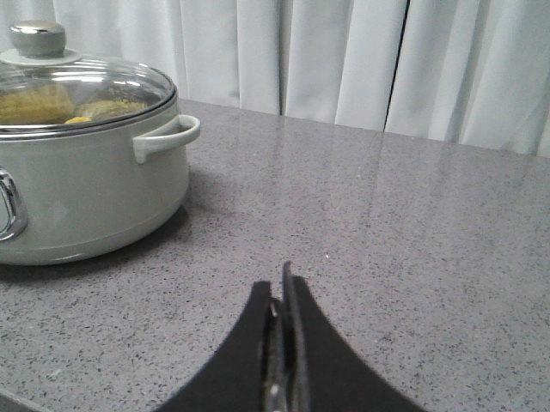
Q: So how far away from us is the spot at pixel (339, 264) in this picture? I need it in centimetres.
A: About 42.0 cm.
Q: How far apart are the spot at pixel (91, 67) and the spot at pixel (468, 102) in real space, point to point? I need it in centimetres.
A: They're about 57.8 cm apart.
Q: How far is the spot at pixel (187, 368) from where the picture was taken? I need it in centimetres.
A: Depth: 30.6 cm.
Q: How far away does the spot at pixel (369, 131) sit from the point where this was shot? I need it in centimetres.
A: Estimated at 76.5 cm.
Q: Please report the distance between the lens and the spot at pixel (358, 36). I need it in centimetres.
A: Somewhere near 70.6 cm.
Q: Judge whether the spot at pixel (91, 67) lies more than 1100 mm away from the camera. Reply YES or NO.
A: NO
